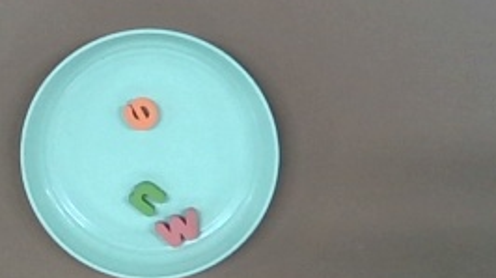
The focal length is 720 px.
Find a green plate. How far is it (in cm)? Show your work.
Pixel: (69, 187)
Edges: (19, 154), (280, 154)
Size in the image = 280 - 19 = 261 px
Physical size: about 20.0 cm
Distance from the camera = focal length * physical size / size in the image = 720 * 20.0 / 261 = 55.2 cm
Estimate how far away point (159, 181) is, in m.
0.576
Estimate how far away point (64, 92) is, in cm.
56.0
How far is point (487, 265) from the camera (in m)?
0.584
